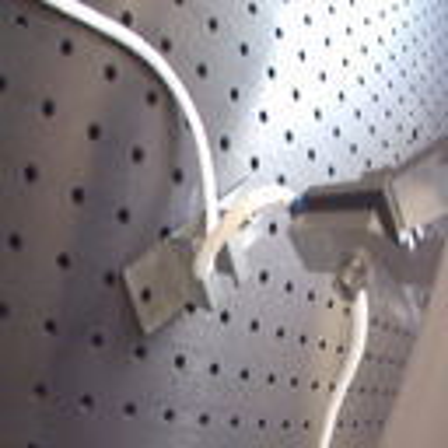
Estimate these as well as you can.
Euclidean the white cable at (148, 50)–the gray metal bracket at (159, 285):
9.2 centimeters
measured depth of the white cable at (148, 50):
17.7 centimeters
